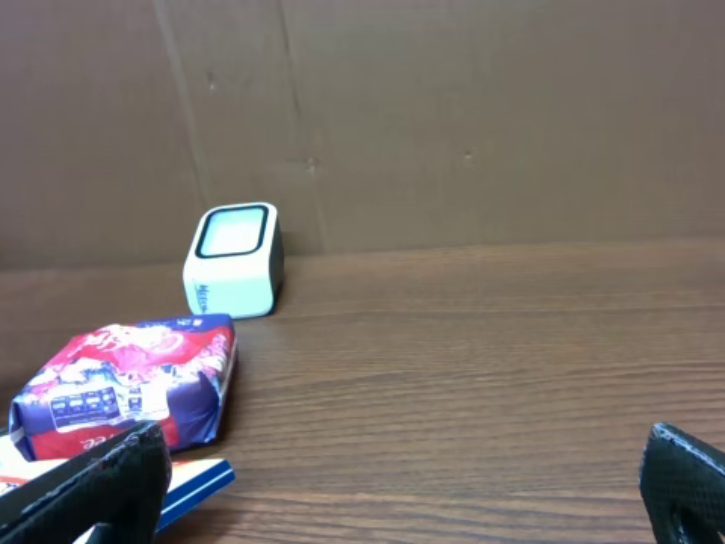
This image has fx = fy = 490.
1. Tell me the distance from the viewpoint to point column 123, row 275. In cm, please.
68.1
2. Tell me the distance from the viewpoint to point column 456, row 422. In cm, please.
34.6
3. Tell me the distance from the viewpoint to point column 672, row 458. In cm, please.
8.0
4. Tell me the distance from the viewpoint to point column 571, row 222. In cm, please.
59.4
